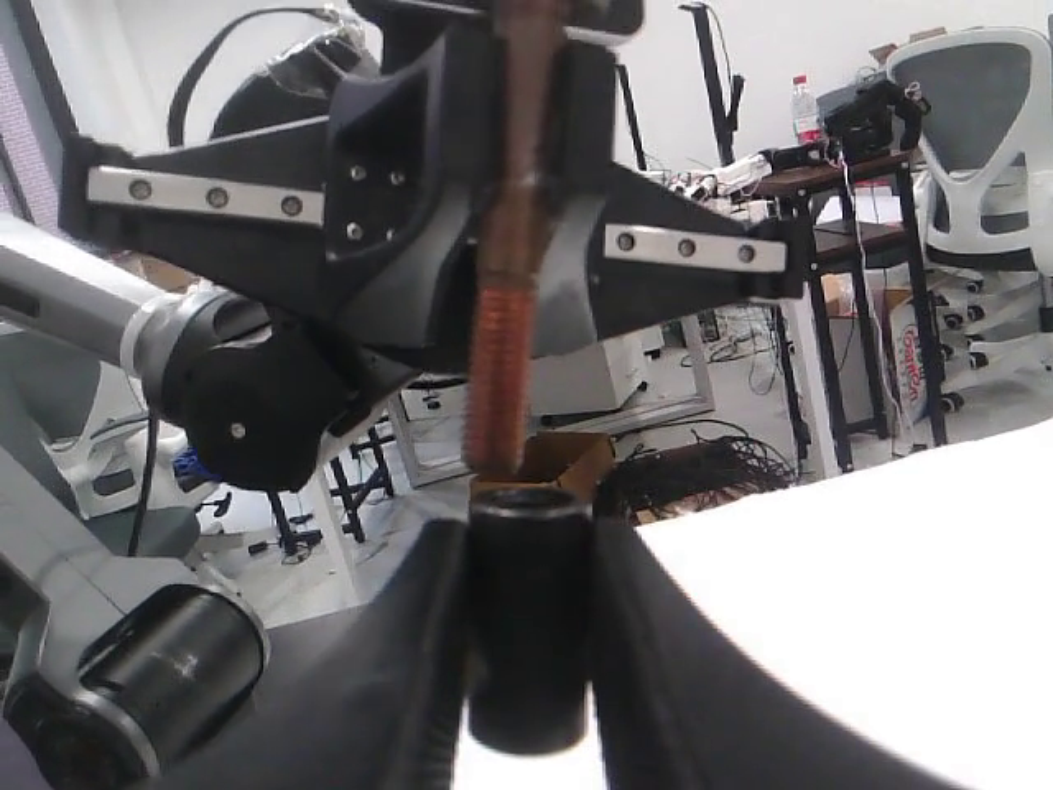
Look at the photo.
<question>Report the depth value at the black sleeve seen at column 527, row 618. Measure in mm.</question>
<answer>Approx. 104 millimetres.</answer>
